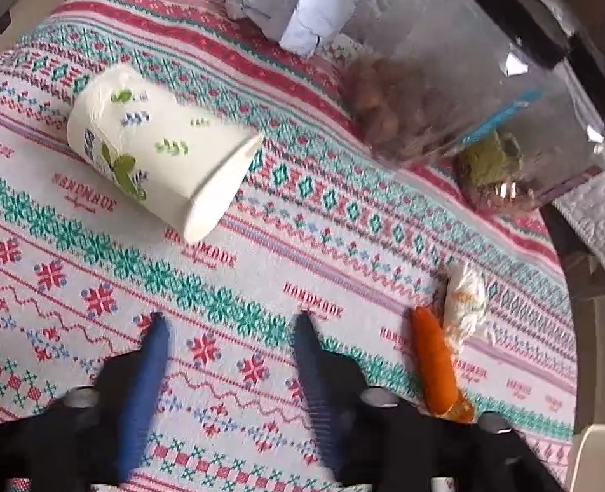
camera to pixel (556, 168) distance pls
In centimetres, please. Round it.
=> 27 centimetres
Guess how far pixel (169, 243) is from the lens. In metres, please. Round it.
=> 0.20 metres
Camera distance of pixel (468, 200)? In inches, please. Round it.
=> 13 inches
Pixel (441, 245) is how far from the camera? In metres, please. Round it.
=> 0.29 metres
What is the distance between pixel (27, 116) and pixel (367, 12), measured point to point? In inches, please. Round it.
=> 12 inches
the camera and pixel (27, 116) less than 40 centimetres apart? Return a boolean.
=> true
